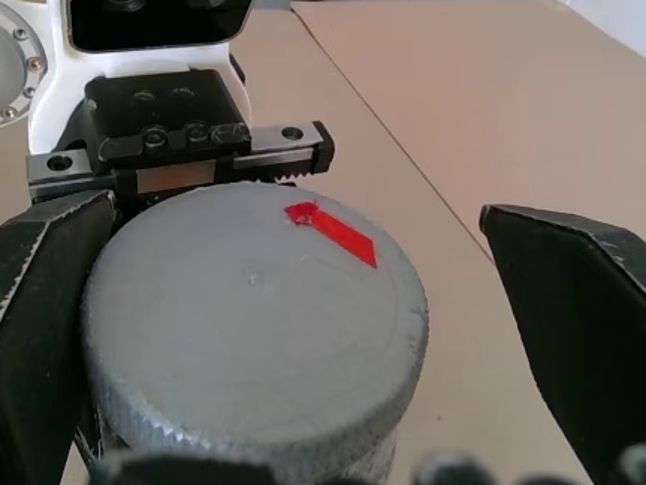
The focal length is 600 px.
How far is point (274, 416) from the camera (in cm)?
6.4
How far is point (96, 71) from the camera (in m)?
0.147
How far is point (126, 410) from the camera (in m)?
0.068
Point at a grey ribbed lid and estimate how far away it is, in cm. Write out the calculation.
Location: (244, 339)
Endpoints: (89, 288), (419, 366)
Apparent span = √((419 − 89)² + (366 − 288)²) = 339 px
True span ≈ 4.4 cm
Depth = focal length × true span ÷ apparent span = 600 × 4.4 ÷ 339 = 7.8 cm
